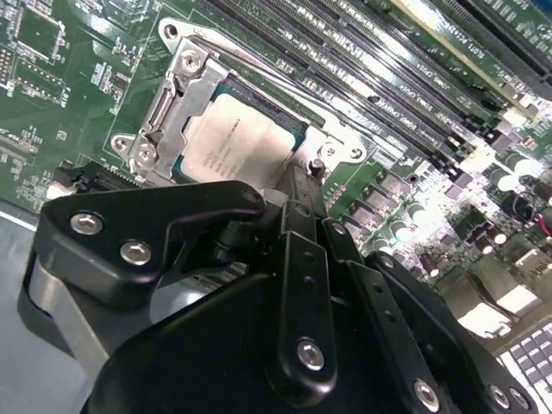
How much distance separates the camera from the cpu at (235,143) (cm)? It's 15.1 centimeters away.
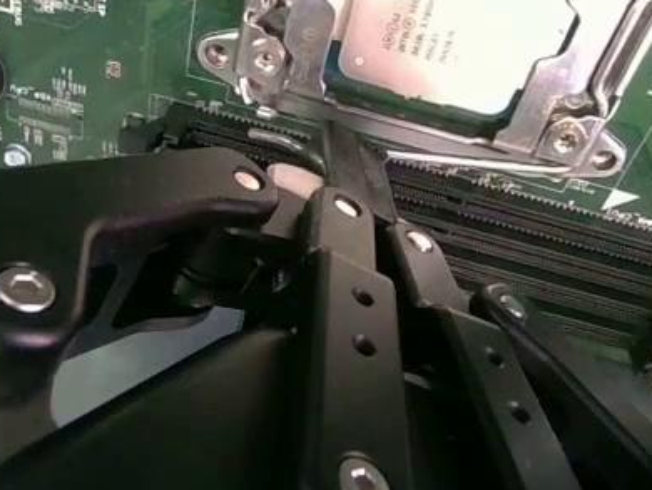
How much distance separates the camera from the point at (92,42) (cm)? It's 15.7 centimeters away.
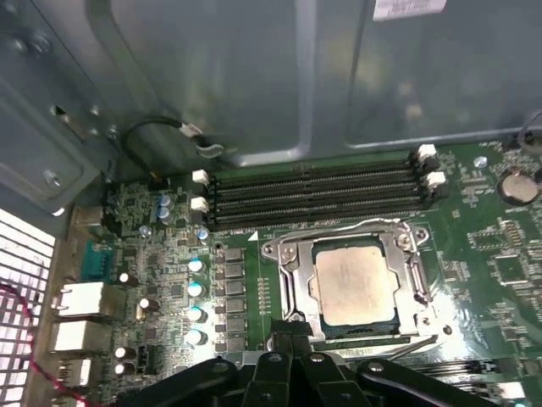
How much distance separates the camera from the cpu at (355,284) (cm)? It's 19.1 centimeters away.
